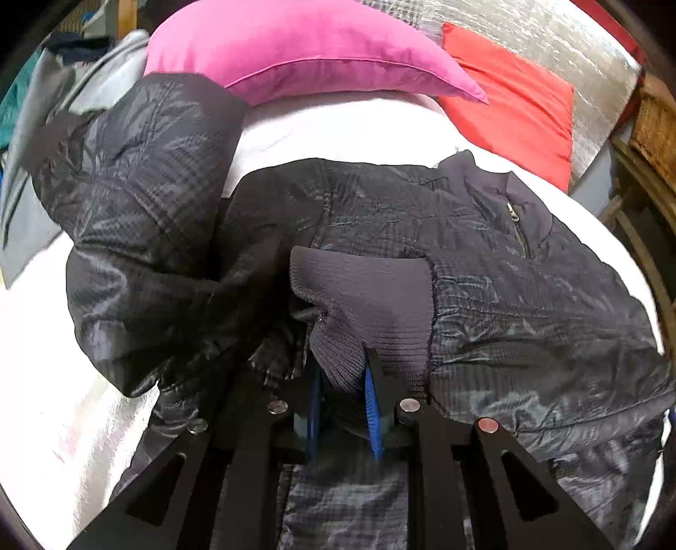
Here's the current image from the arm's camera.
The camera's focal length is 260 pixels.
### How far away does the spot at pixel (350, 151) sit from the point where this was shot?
24 centimeters

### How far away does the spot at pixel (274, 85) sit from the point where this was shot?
16 centimeters

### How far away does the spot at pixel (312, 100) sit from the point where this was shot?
23 centimeters

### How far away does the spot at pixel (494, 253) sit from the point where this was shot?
18 centimeters

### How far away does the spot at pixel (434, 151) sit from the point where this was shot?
26 centimeters

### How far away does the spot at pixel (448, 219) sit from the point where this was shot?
20 centimeters

